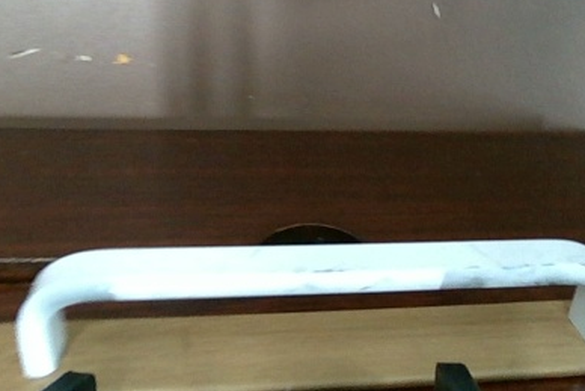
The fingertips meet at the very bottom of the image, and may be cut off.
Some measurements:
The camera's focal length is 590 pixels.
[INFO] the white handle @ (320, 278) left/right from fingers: Right: 0.015 m.
